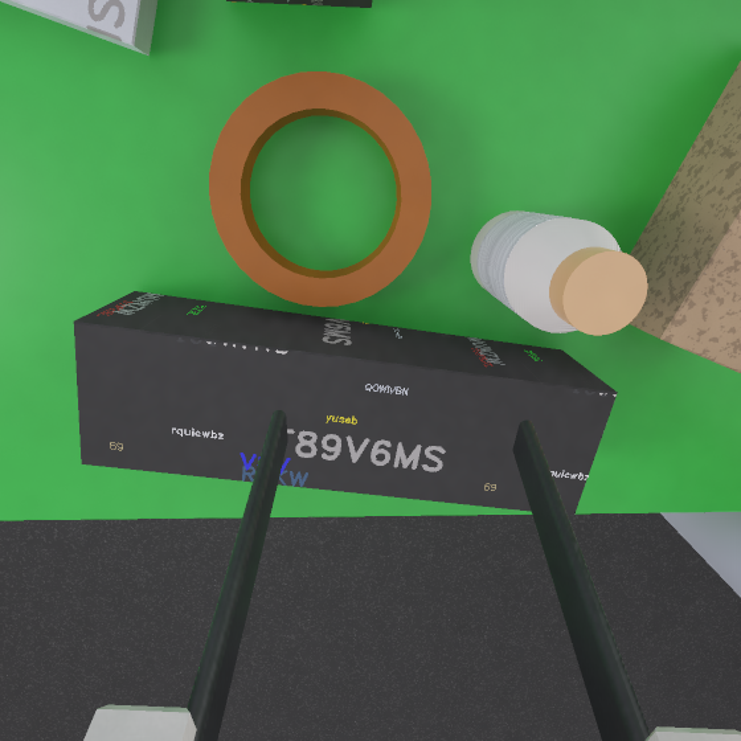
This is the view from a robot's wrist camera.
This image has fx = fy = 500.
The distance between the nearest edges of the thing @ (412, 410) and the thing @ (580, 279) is 1.0 in.
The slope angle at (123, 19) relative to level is 0°.
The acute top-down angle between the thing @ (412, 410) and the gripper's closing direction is 7°.
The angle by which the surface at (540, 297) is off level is 63°.
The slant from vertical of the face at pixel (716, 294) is 90°.
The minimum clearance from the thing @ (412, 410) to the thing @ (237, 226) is 0.4 in.
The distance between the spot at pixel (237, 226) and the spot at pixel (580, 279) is 6.1 in.
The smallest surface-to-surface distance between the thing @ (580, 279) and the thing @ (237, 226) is 1.2 in.
